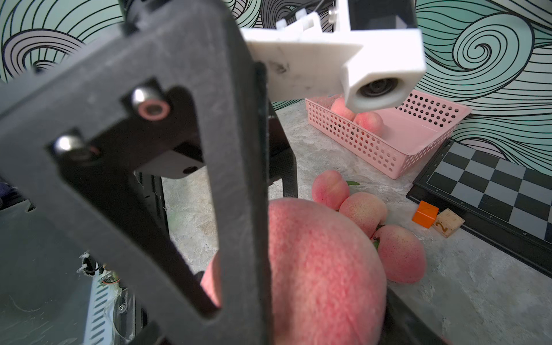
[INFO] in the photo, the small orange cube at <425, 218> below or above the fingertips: above
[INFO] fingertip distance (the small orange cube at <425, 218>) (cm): 36.0
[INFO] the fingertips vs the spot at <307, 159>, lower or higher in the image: lower
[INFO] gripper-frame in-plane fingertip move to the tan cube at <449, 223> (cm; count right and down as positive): 28.1, 13.2
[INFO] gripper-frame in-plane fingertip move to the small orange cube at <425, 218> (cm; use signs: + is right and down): 25.5, 13.7
